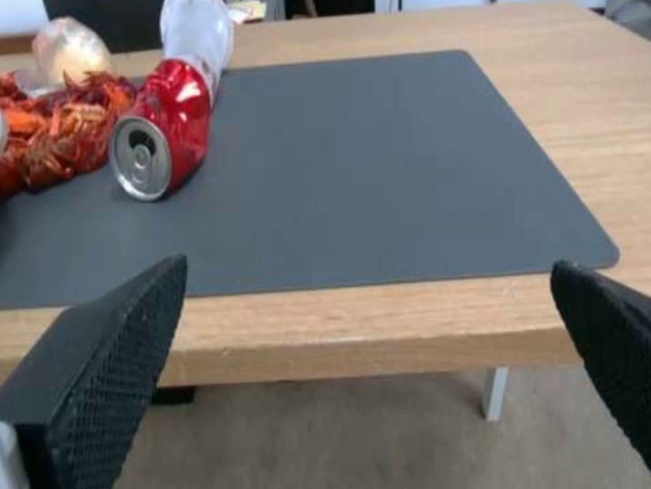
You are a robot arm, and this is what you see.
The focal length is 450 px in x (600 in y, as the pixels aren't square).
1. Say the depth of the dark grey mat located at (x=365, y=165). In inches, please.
15 in.
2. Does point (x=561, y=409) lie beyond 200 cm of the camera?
No.
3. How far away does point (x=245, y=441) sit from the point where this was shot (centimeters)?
110 cm.
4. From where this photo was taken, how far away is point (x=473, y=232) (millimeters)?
302 mm.
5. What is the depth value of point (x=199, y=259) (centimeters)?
31 cm.
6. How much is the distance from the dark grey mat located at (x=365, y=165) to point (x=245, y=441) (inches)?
34 in.
